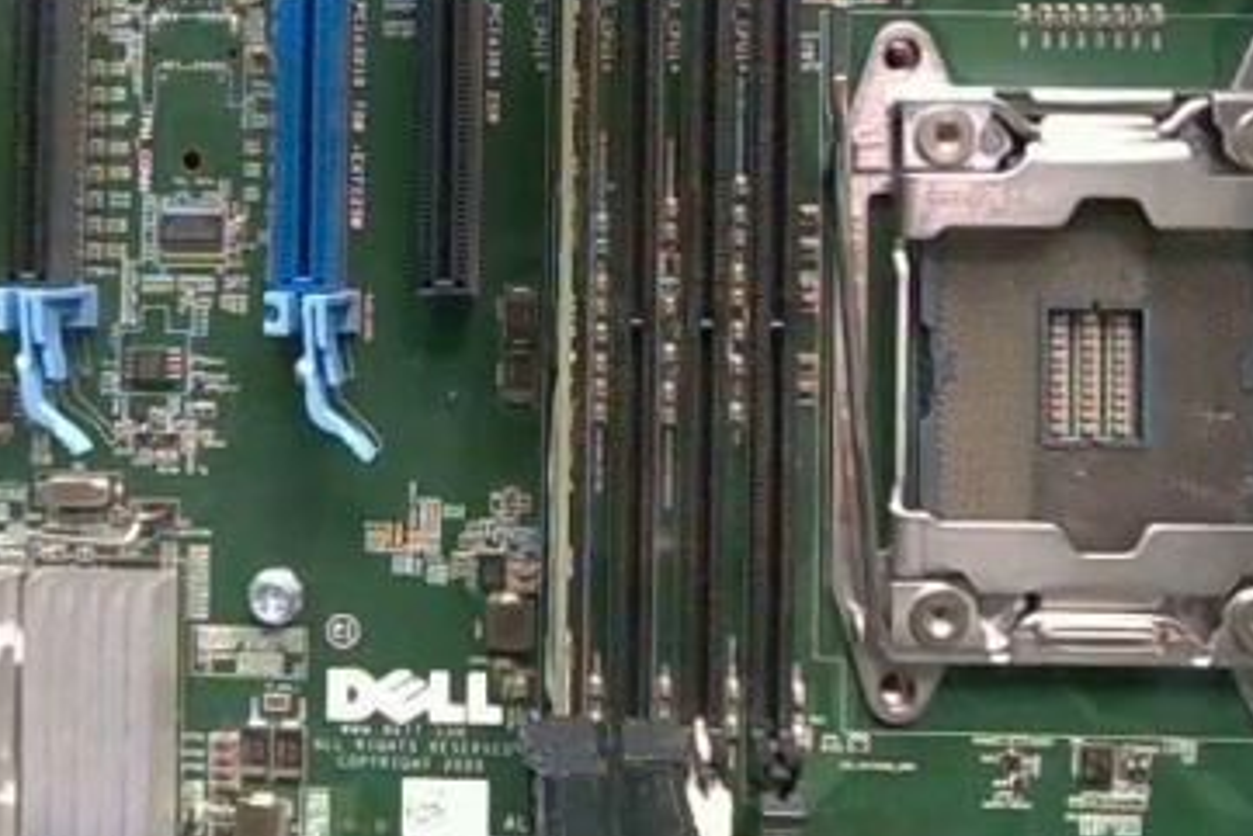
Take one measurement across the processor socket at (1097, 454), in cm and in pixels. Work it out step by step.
True size ≈ 8.3 cm
Edge pixels: (1093, 664), (1104, 95)
Size in pixels = sqrt((1104 - 1093)^2 + (664 - 95)^2) = 569 px
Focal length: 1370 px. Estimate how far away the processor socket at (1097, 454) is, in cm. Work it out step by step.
Depth = focal length * true size / size in pixels = 1370 * 8.3 / 569 = 20.0 cm
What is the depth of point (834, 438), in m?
0.20
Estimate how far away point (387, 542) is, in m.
0.21
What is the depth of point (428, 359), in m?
0.21
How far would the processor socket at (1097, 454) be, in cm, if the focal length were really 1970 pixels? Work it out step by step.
Depth = focal length * true size / size in pixels = 1970 * 8.3 / 569 = 28.7 cm
